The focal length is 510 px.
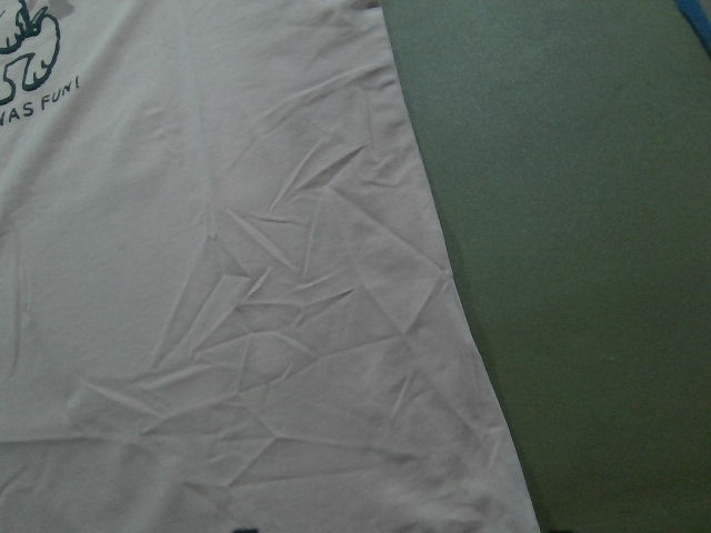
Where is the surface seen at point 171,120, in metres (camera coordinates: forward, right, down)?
(0.298, -0.108, -0.084)

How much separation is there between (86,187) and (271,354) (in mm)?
155

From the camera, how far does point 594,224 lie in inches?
9.12

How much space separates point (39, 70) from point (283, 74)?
172 millimetres

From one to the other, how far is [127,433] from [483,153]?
226mm

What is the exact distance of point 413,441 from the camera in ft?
0.745

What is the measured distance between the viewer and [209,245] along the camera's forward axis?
273mm

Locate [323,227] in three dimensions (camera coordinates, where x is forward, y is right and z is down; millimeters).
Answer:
(261, -17, -19)

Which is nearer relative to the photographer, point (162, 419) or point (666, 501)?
point (666, 501)

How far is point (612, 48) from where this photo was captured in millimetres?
249

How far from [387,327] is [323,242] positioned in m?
0.054

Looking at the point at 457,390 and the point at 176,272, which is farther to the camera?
the point at 176,272

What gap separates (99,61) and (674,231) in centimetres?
33.5

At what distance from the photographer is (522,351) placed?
226mm

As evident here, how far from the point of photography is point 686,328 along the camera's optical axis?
0.214 m

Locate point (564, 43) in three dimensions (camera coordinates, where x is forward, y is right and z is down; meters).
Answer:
(0.254, 0.103, -0.110)

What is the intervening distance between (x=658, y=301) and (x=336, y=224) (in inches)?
5.88

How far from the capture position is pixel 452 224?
24.7cm

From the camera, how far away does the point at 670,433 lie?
206mm

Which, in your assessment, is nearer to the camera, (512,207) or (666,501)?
(666,501)

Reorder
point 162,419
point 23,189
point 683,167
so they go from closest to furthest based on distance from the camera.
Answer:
point 683,167 < point 162,419 < point 23,189

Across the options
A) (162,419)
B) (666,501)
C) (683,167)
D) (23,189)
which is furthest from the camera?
(23,189)

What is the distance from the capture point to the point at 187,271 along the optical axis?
273mm
